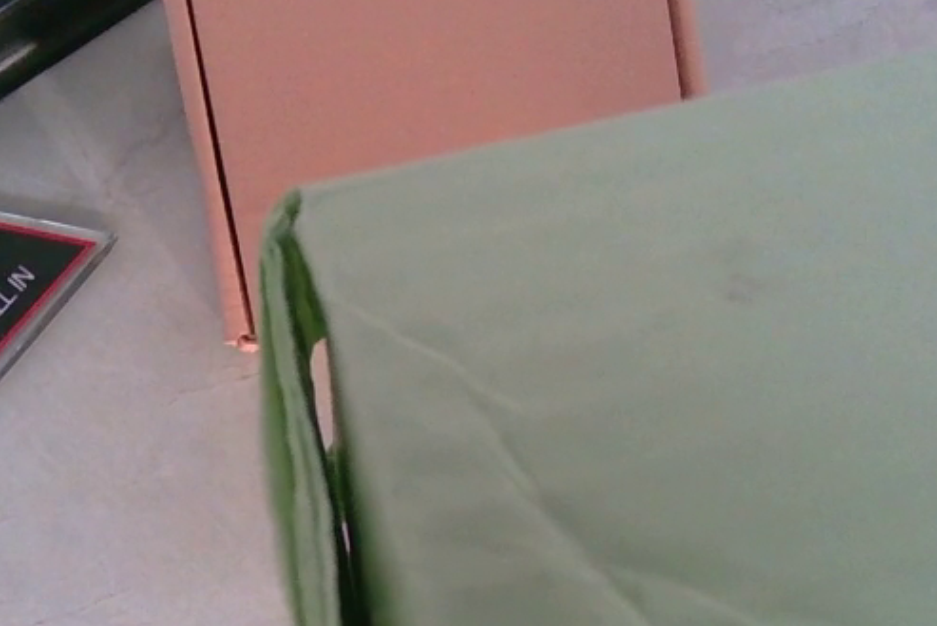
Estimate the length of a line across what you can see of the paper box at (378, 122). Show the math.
Actual size: about 15.2 cm
Endpoints: (197, 158), (697, 60)
Size in pixels = sqrt((697 - 197)^2 + (158 - 60)^2) = 510 px
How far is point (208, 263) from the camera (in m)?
0.240
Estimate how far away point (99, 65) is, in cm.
23.0
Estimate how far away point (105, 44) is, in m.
0.230
